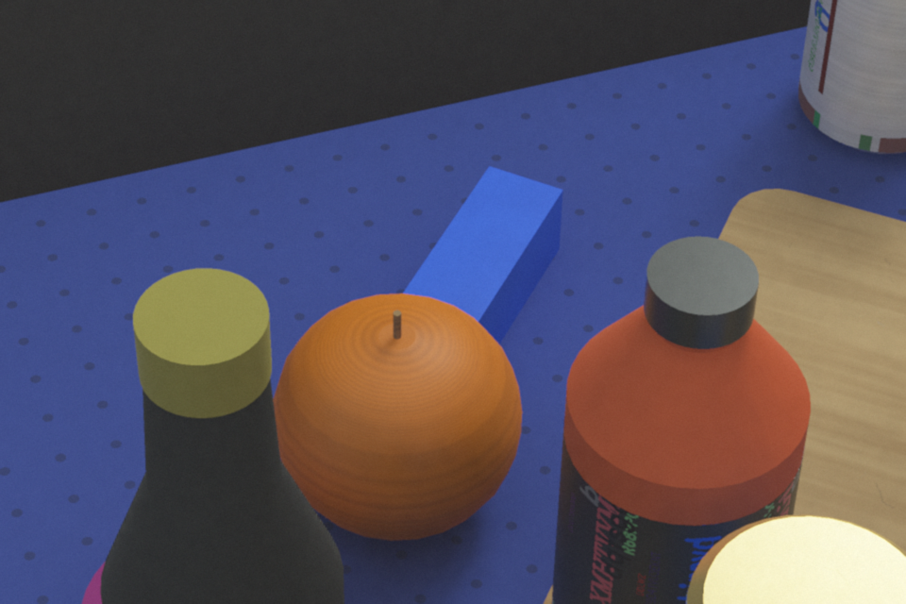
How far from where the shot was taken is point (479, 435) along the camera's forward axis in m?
0.765

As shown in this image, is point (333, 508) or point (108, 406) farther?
point (108, 406)

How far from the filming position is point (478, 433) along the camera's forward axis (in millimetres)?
764

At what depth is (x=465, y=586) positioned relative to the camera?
0.792 meters

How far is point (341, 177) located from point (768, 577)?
0.331 metres

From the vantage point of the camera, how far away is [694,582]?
64.3 cm

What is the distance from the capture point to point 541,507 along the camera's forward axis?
2.676ft

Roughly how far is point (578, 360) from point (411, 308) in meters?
0.086

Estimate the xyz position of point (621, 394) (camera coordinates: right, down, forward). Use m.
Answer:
(0.046, 0.025, 0.683)

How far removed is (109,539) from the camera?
80.3cm

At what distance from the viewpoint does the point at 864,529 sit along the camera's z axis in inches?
25.68

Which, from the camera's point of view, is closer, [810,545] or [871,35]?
[810,545]

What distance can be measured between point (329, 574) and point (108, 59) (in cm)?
48.8

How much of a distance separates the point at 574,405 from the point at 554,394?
0.504 feet

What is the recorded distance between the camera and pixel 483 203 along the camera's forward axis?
0.875 meters

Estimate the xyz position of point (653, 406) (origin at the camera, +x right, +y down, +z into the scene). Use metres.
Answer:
(0.054, 0.028, 0.678)

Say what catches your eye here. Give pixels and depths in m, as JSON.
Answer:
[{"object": "block", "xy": [494, 250], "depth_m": 0.858}]

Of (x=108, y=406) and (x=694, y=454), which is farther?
(x=108, y=406)
